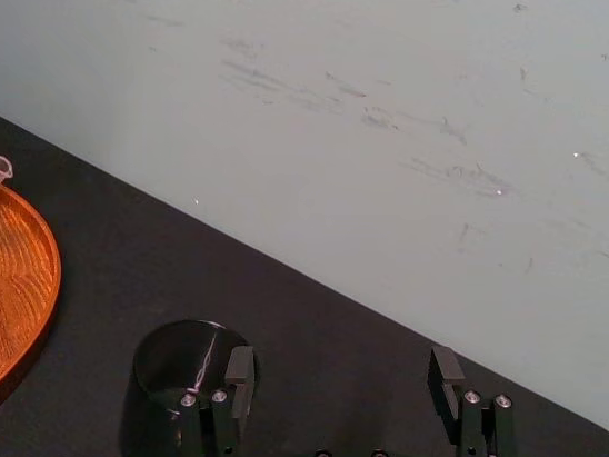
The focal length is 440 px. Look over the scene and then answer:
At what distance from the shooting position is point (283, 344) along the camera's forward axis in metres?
0.347

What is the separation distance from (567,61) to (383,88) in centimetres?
14.0

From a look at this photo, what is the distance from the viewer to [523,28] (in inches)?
12.51

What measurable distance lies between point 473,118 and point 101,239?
0.330 meters

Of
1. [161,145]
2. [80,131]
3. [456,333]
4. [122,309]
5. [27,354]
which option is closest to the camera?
[27,354]

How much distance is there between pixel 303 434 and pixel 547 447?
8.40 inches

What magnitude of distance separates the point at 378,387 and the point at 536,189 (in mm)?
208

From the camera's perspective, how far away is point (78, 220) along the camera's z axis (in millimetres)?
396

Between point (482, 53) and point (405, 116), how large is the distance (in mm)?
76

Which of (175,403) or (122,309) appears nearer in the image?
(175,403)

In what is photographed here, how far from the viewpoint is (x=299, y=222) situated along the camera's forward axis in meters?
0.439

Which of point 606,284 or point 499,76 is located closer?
point 499,76

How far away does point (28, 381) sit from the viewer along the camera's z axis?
25.5 centimetres

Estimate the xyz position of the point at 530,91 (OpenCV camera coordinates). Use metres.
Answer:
(0.177, -0.107, 0.331)

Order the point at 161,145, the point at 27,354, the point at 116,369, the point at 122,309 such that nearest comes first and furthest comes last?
the point at 27,354 → the point at 116,369 → the point at 122,309 → the point at 161,145

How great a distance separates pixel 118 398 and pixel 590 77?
15.41 inches

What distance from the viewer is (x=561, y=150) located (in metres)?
0.338

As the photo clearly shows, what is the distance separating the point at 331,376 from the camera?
33.3cm

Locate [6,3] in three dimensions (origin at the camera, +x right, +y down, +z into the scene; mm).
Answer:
(-311, -235, 471)

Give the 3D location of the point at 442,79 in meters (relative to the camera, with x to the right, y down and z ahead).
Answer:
(0.113, -0.121, 0.350)

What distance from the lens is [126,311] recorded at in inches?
12.70

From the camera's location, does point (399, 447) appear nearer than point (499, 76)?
Yes

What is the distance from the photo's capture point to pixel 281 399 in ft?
0.982
